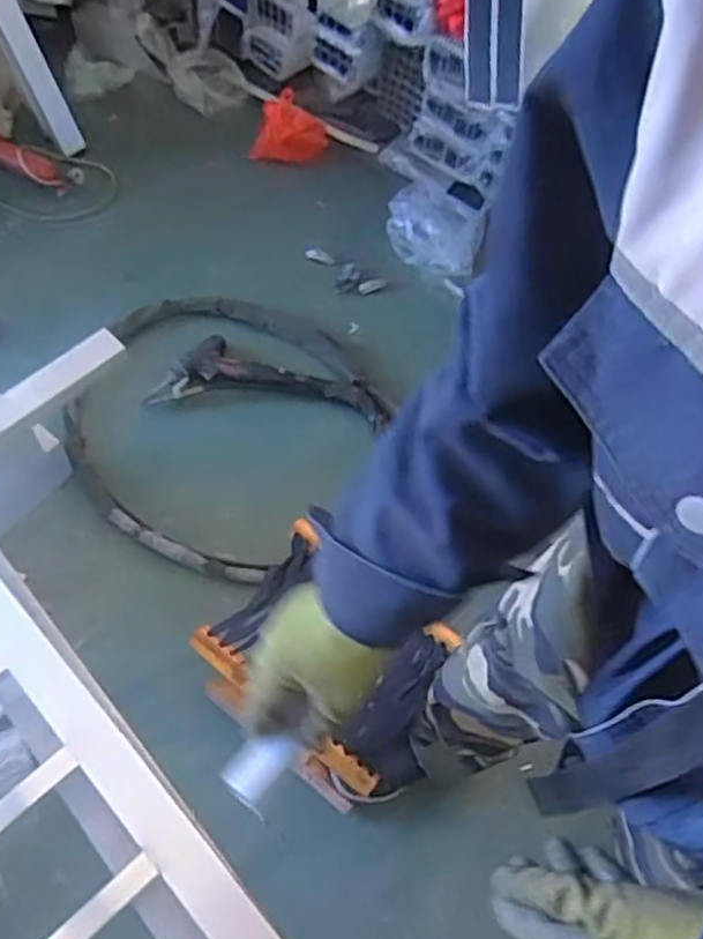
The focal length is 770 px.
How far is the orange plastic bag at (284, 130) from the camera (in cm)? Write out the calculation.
Endpoints: (252, 144), (328, 144)
Real span ≈ 17.6 cm
Span in the image = 328 - 252 = 76 px
Distance = focal length · real span / span in the image = 770 · 17.6 / 76 = 178.3 cm
